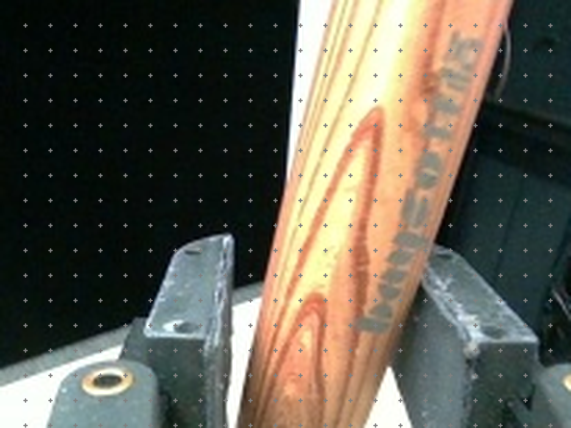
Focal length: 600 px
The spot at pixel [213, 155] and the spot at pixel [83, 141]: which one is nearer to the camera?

In the comparison between the spot at pixel [213, 155] and the spot at pixel [83, 141], the closer to the camera is the spot at pixel [83, 141].

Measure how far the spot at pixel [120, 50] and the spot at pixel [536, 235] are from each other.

As the crow flies, the spot at pixel [120, 50] to the spot at pixel [536, 235] is 0.93 metres.

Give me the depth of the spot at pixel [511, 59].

From the viewpoint of this photo, the spot at pixel [511, 59] is 1.25 metres away.

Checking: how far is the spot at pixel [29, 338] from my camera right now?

The range from the camera to the spot at pixel [29, 338] is 1.20 metres.

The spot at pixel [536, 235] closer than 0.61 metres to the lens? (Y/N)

N

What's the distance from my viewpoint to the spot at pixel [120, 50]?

The scene depth at the spot at pixel [120, 50] is 1.12 metres.

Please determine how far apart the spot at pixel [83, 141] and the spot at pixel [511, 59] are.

The segment joining the spot at pixel [83, 141] and the spot at pixel [511, 59] has a length of 0.87 metres.

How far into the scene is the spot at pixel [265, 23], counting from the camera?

The spot at pixel [265, 23] is at a depth of 1.31 metres.

